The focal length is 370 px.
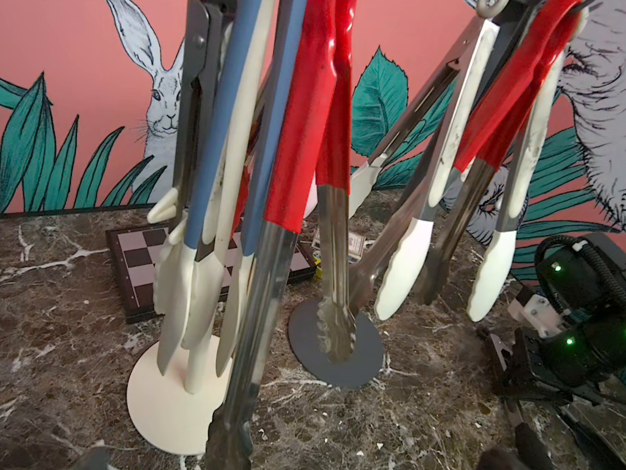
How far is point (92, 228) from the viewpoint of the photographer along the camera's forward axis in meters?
0.547

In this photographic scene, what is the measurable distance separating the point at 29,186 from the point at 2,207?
0.168 ft

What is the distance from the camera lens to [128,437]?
0.359 metres

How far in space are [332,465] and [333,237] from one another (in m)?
0.280

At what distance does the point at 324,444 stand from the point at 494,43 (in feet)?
1.292

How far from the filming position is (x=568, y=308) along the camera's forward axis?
1.442 ft

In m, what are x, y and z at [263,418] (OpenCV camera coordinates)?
(-0.058, 0.198, 0.416)

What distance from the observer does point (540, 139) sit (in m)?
0.312

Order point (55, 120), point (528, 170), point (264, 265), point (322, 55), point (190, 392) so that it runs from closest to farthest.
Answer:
1. point (322, 55)
2. point (264, 265)
3. point (528, 170)
4. point (190, 392)
5. point (55, 120)

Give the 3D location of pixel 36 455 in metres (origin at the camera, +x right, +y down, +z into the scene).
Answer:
(-0.260, 0.194, 0.323)

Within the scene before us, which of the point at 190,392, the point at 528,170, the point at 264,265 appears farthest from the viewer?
the point at 190,392

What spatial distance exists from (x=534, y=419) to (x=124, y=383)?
0.542 metres

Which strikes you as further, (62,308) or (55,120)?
(55,120)

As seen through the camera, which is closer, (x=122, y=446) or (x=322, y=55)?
(x=322, y=55)

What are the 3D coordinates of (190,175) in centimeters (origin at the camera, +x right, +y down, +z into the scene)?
(-7.2, -3.1, 21.3)

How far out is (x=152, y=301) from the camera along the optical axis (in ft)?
1.479

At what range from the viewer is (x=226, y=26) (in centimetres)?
16.3

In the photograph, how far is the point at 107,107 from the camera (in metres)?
0.535

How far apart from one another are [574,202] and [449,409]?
0.490 metres

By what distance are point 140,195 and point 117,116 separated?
136 mm

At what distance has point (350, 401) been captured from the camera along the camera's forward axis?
0.466 m

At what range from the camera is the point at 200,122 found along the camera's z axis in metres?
0.198

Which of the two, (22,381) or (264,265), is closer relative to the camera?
(264,265)
